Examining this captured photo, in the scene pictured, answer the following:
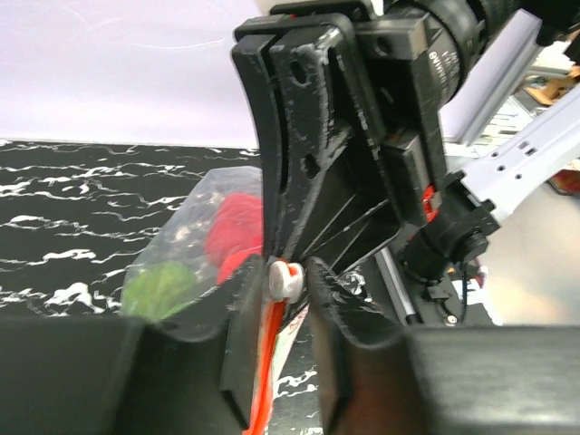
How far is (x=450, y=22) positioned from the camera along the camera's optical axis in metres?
0.14

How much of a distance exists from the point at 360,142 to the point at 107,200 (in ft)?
1.41

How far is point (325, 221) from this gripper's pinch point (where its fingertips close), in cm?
2.7

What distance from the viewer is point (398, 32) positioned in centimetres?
10.2

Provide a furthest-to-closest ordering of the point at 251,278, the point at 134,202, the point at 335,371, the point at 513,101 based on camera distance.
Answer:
the point at 513,101
the point at 134,202
the point at 251,278
the point at 335,371

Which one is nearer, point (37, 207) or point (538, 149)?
point (538, 149)

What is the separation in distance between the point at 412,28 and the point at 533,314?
52.2 centimetres

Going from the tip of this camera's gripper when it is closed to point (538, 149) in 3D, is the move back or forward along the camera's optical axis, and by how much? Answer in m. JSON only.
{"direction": "forward", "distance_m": 0.200}

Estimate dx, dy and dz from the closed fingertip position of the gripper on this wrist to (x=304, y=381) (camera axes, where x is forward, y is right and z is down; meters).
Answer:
(0.219, 0.015, 0.150)

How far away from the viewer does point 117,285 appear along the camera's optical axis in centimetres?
39.7

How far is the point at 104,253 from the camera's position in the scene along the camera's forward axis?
1.374 ft

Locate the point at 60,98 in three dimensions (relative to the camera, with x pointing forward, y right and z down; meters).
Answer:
(0.529, -0.350, -0.185)

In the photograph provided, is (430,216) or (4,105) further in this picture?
(4,105)

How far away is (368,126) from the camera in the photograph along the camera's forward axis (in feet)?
0.42

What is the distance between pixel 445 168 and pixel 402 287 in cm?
34.4

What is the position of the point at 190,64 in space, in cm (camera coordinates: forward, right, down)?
(52.9, -15.2, -23.5)

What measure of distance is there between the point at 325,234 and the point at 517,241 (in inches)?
21.64

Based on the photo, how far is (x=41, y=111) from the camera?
0.53 meters

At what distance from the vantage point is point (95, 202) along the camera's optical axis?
1.522 ft

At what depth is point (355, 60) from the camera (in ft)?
0.37

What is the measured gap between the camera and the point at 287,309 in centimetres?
15.3

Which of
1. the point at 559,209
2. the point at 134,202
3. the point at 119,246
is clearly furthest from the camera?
the point at 559,209

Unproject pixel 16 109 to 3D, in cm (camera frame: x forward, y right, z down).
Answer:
(52.4, -41.2, -16.7)

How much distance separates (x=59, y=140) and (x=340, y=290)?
1.867 ft

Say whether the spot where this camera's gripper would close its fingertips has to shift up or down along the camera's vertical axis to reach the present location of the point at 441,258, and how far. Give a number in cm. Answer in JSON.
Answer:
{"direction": "down", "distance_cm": 2.7}

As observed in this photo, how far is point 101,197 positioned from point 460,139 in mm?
683

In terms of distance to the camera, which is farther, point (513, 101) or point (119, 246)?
point (513, 101)
